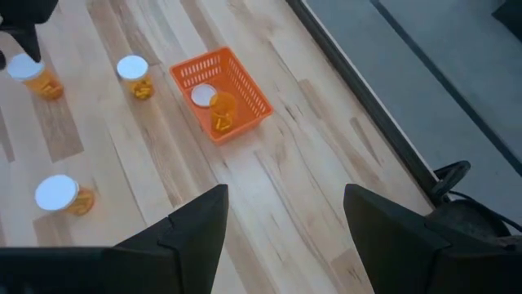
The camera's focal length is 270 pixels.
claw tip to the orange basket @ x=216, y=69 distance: 16.7 inches
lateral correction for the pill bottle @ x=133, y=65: 8.4 inches to the left
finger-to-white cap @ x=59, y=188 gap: 13.6 inches
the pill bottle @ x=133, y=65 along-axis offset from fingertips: 13.1 inches
